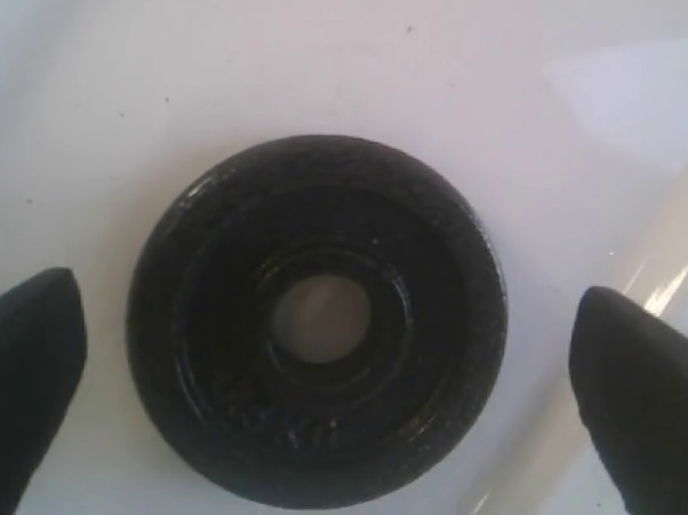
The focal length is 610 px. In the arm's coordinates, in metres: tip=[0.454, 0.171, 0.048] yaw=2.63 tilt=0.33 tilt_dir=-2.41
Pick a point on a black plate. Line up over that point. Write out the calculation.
Black plate: at (316, 320)
Going straight down, the gripper lands at: (325, 315)
Offset right in the picture: about -0.003 m
Offset up in the picture: about -0.001 m
Picture right, in the arm's axes = (cos(yaw), sin(yaw)) = (cos(2.63), sin(2.63)) = (-0.872, 0.490)
Picture up, in the arm's axes = (-sin(yaw), cos(yaw)) = (-0.490, -0.872)
Move = offset right * picture right + offset up * picture up = -0.003 * (-0.872, 0.490) + (-0.001) * (-0.490, -0.872) = (0.003, -0.001) m
Goal = tip + move = (0.454, 0.171) + (0.003, -0.001) = (0.457, 0.170) m
Distance to move = sqrt(0.003^2 + (-0.001)^2) = 0.003 m
Lined up before the move (within 0.02 m)? 0.003 < 0.02, so yes
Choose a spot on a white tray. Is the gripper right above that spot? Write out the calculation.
White tray: at (542, 32)
Going straight down, the gripper lands at: (325, 315)
Offset right in the picture: about 0.054 m
Offset up in the picture: about 0.071 m
Picture right, in the arm's axes = (cos(yaw), sin(yaw)) = (cos(2.63), sin(2.63)) = (-0.872, 0.490)
Picture up, in the arm's axes = (-sin(yaw), cos(yaw)) = (-0.490, -0.872)
Move = offset right * picture right + offset up * picture up = 0.054 * (-0.872, 0.490) + 0.071 * (-0.490, -0.872) = (-0.082, -0.035) m
Goal = tip + move = (0.454, 0.171) + (-0.082, -0.035) = (0.372, 0.136) m
Distance to move = sqrt((-0.082)^2 + (-0.035)^2) = 0.089 m
Lined up (within 0.02 m)? 0.089 >= 0.02, so no
